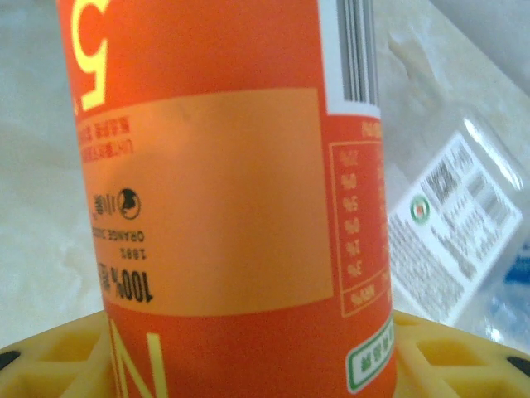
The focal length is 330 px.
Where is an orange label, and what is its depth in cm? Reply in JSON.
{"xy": [233, 167], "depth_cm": 5.0}
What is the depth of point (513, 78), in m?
0.277
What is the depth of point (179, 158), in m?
0.050
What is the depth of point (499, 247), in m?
0.166
